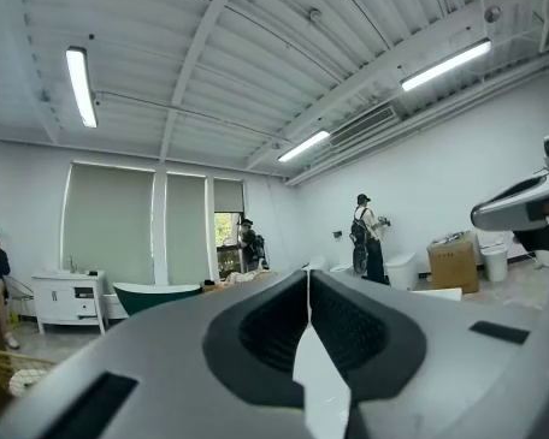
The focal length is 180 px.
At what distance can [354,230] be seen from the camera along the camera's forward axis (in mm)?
2607

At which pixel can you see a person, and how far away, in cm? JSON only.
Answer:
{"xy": [372, 239], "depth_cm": 241.5}

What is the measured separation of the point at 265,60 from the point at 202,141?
5.740ft

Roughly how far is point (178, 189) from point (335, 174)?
307.9 centimetres

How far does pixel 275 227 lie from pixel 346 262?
1649 mm

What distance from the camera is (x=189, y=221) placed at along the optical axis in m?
3.18

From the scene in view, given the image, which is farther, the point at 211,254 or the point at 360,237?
the point at 211,254

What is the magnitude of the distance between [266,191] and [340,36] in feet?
10.62

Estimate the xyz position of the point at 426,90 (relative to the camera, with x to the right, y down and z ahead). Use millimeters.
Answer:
(2173, -1794, 1625)

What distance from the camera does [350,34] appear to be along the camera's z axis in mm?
1014

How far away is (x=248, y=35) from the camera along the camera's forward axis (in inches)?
42.84

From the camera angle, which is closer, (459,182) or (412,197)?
(459,182)

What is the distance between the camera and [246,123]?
238.0 cm

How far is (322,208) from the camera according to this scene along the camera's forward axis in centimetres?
391.5

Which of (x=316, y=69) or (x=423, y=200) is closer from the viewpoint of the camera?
(x=316, y=69)

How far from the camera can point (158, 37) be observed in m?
0.98

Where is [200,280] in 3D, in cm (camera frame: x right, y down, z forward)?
(-128.3, 108.1, 313.4)

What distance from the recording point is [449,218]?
6.502 feet
